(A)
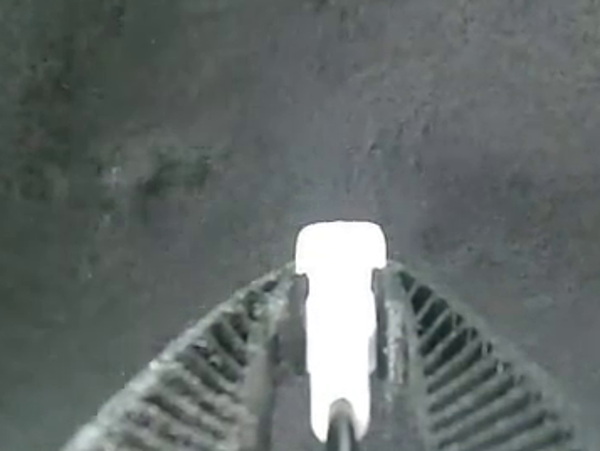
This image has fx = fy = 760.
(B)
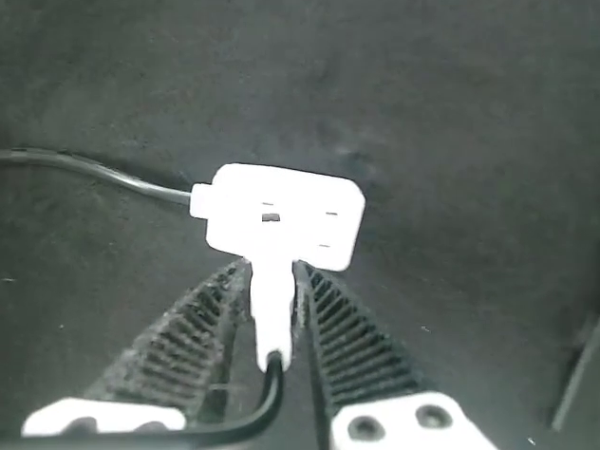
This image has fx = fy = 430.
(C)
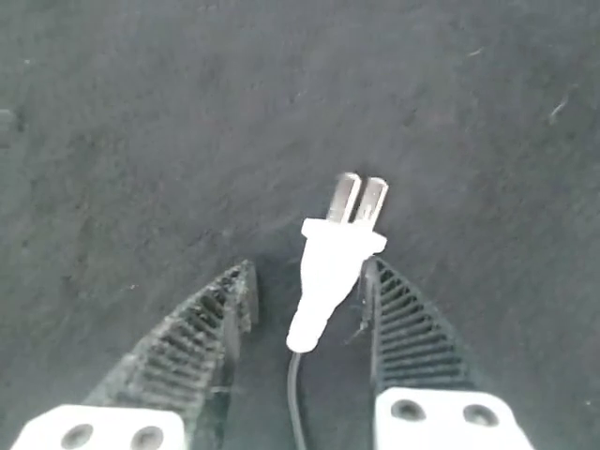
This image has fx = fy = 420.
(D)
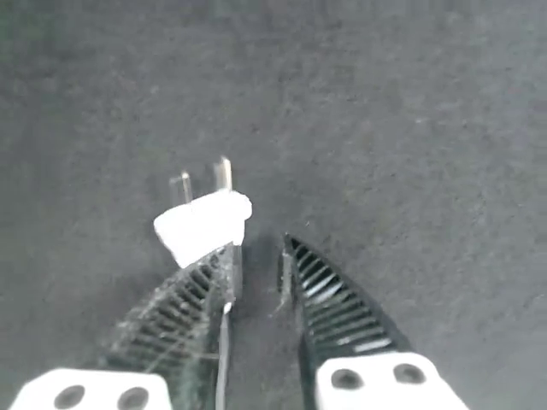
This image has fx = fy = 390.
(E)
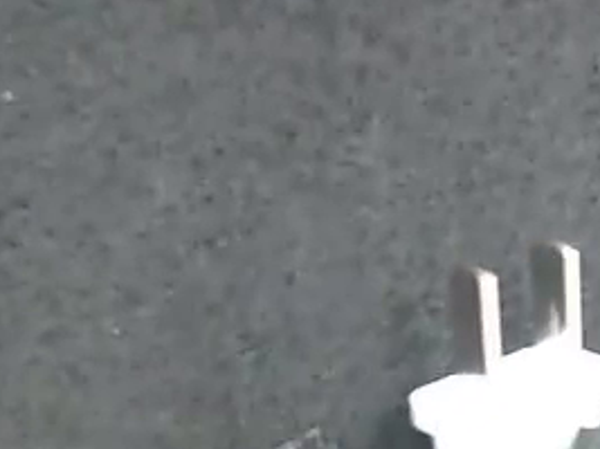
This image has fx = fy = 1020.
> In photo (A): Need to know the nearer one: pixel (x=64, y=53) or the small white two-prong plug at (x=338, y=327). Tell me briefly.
the small white two-prong plug at (x=338, y=327)
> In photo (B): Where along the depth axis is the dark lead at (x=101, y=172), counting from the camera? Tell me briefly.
It's 0.159 metres away.
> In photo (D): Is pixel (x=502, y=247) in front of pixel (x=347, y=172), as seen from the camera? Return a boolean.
false
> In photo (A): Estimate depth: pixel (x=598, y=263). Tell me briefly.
Somewhere near 0.156 metres.
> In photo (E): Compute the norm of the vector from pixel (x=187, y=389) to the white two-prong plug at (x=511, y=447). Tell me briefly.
Somewhere around 0.037 metres.
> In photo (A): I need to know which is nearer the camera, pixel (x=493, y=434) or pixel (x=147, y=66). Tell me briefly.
Pixel (x=493, y=434) is closer.
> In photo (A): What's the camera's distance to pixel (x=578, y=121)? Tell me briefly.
Pixel (x=578, y=121) sits about 0.150 metres away.
